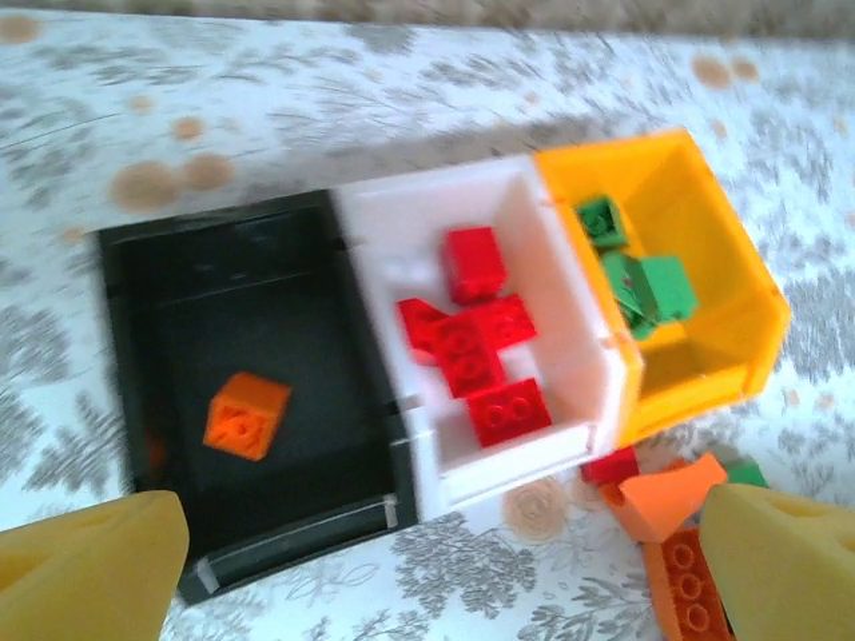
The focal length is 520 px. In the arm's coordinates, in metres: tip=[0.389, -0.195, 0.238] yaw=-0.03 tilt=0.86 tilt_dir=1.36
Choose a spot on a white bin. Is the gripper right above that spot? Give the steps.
White bin: at (541, 453)
Spot straight below the gripper: (368, 525)
Error right in the image ~ 0.094 m
Error up in the image ~ 0.037 m
Image right, in the arm's axes = (cos(yaw), sin(yaw)) = (cos(-0.03), sin(-0.03)) = (1.000, -0.030)
Image up, in the arm's axes = (-sin(yaw), cos(yaw)) = (0.030, 1.000)
Move = error right * image right + error up * image up = 0.094 * (1.000, -0.030) + 0.037 * (0.030, 1.000) = (0.095, 0.034) m
Target = tip + move = (0.389, -0.195) + (0.095, 0.034) = (0.484, -0.161) m
Distance to move = sqrt(0.095**2 + 0.034**2) = 0.101 m
Lined up (within 0.02 m)? 0.101 >= 0.02, so no
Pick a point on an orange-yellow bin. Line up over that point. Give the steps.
Orange-yellow bin: at (714, 351)
Spot straight below the gripper: (368, 525)
Error right in the image ~ 0.234 m
Error up in the image ~ 0.109 m
Image right, in the arm's axes = (cos(yaw), sin(yaw)) = (cos(-0.03), sin(-0.03)) = (1.000, -0.030)
Image up, in the arm's axes = (-sin(yaw), cos(yaw)) = (0.030, 1.000)
Move = error right * image right + error up * image up = 0.234 * (1.000, -0.030) + 0.109 * (0.030, 1.000) = (0.237, 0.102) m
Target = tip + move = (0.389, -0.195) + (0.237, 0.102) = (0.626, -0.093) m
Distance to move = sqrt(0.237**2 + 0.102**2) = 0.258 m
Lined up to begin with (within 0.02 m)? 0.258 >= 0.02, so no
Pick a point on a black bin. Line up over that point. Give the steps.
Black bin: at (122, 350)
Spot straight below the gripper: (368, 525)
Error right in the image ~ -0.116 m
Error up in the image ~ 0.073 m
Image right, in the arm's axes = (cos(yaw), sin(yaw)) = (cos(-0.03), sin(-0.03)) = (1.000, -0.030)
Image up, in the arm's axes = (-sin(yaw), cos(yaw)) = (0.030, 1.000)
Move = error right * image right + error up * image up = -0.116 * (1.000, -0.030) + 0.073 * (0.030, 1.000) = (-0.114, 0.076) m
Target = tip + move = (0.389, -0.195) + (-0.114, 0.076) = (0.275, -0.119) m
Distance to move = sqrt((-0.114)**2 + 0.076**2) = 0.137 m
Lined up to begin with (within 0.02 m)? 0.137 >= 0.02, so no
